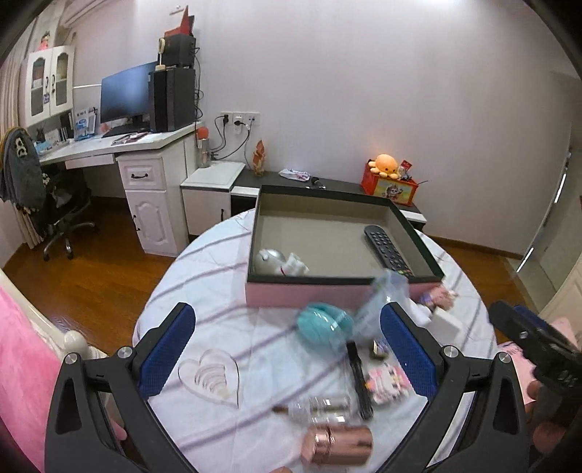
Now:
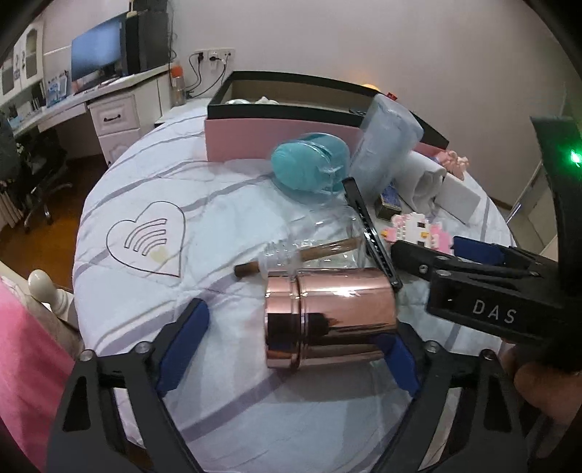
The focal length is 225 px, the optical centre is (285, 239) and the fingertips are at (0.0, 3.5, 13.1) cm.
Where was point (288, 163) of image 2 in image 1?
[309, 330]
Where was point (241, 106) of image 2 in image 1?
[274, 275]
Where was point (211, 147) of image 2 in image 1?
[250, 299]
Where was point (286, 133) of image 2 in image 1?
[308, 294]
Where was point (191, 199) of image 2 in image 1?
[239, 350]
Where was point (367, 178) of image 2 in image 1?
[364, 337]
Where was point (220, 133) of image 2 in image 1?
[257, 292]
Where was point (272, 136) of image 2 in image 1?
[297, 297]
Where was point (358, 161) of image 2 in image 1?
[359, 328]
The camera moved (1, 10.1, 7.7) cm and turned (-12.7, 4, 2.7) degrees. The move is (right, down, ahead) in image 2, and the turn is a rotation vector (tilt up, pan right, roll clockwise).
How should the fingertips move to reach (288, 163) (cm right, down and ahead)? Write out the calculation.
Match in image 1: (309, 330)
Lens distortion: too large to triangulate
Depth by eye ~ 16.3 cm
Right of the camera ~ 0.2 cm
Down from the camera ~ -5.7 cm
Offset = (right, down, depth) - fingertips = (0.2, -5.7, 16.3) - (0.0, 3.5, 13.1) = (0.2, -9.2, 3.2) cm
Between the fingers? no
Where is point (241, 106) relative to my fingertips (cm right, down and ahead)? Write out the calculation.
Match in image 1: (274, 275)
Lens distortion: too large to triangulate
Depth by eye ~ 16.5 cm
Right of the camera ~ -3.8 cm
Down from the camera ~ -11.4 cm
Offset = (right, down, depth) - fingertips = (-3.8, -11.4, 16.5) - (0.0, 3.5, 13.1) = (-3.8, -14.9, 3.4) cm
Between the fingers? no
